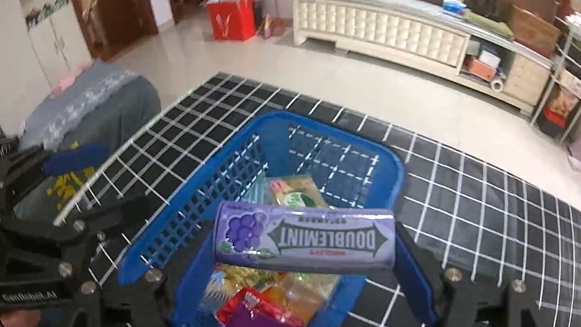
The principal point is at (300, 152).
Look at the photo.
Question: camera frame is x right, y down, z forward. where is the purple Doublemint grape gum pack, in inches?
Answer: (-0.4, 1.4, 4.1)

